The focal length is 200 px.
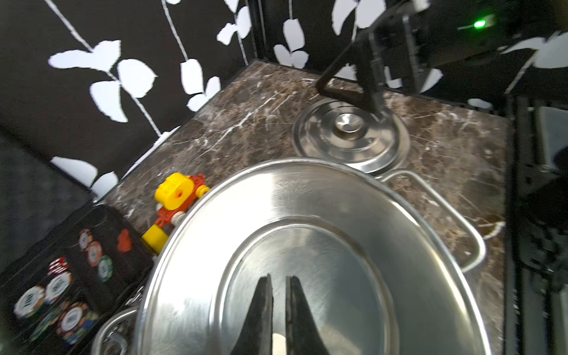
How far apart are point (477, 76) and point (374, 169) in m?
0.38

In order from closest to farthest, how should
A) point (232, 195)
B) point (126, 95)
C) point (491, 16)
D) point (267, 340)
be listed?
point (267, 340) < point (491, 16) < point (232, 195) < point (126, 95)

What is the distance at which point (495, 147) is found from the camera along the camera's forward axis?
1.333 ft

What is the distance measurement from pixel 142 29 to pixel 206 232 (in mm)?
462

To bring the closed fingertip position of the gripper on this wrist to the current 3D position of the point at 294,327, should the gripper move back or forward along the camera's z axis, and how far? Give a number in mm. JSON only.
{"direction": "back", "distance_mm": 32}

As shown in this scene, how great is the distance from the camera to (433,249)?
169mm

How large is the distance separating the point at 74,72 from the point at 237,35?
452 mm

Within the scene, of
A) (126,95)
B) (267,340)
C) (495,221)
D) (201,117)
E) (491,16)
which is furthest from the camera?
(201,117)

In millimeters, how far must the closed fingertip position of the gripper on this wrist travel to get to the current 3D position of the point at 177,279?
158

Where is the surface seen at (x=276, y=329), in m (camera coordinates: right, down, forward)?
(-0.003, 0.159, 0.214)

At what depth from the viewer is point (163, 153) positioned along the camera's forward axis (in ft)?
1.66

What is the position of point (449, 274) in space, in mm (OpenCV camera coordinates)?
(135, 76, 157)

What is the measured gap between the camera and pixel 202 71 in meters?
0.59

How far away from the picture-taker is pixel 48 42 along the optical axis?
0.33 meters

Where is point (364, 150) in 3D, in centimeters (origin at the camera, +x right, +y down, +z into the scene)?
(18.2, -4.3, 42.6)

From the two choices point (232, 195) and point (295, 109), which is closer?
point (232, 195)

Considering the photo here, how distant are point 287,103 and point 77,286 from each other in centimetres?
55.4

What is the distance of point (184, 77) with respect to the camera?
0.55 meters

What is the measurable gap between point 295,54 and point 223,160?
0.48m

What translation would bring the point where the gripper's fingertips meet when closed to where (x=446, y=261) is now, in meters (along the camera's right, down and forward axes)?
(0.135, 0.018, 0.065)

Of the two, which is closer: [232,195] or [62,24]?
[232,195]

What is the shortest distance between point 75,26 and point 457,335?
25.08 inches

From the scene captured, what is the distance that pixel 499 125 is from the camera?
437 millimetres

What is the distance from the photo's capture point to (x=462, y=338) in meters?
0.14

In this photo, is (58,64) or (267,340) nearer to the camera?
(267,340)

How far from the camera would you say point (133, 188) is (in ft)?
1.49

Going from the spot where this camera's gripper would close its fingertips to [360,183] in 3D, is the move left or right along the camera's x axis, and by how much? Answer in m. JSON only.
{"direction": "right", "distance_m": 0.085}
